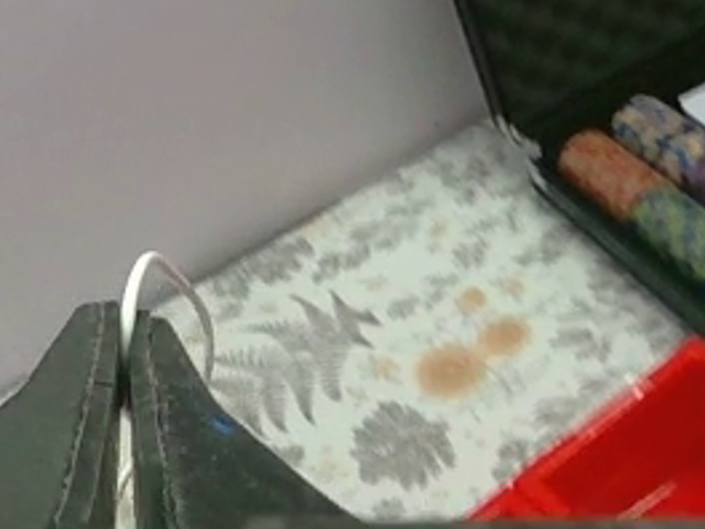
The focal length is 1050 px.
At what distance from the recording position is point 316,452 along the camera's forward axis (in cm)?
65.0

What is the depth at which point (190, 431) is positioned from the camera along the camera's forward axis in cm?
9.8

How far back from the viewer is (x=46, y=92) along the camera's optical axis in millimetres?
626

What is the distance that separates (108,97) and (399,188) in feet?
0.79

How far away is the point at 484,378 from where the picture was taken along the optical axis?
66.1cm

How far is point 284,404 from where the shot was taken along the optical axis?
679mm

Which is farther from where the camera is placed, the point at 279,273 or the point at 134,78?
the point at 279,273

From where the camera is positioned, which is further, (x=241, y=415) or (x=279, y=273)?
(x=279, y=273)

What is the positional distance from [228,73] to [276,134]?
6.8cm

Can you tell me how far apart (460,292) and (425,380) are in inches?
2.82

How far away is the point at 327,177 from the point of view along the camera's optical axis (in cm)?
78.6

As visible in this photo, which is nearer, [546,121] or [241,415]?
[241,415]

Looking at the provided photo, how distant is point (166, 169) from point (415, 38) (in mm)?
199

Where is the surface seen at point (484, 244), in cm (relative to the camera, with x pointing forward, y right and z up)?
(73.7, 8.5, 1.4)

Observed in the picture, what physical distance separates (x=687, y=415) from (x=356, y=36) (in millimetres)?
325

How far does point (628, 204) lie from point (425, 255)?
5.37 inches

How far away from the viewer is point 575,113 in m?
0.74

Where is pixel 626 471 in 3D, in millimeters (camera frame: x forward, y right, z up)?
(558, 131, -101)

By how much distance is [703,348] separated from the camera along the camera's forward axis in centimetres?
54.7

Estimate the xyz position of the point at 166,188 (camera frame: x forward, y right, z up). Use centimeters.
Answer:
(71.7, -12.8, 5.3)

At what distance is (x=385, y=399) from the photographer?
667 millimetres
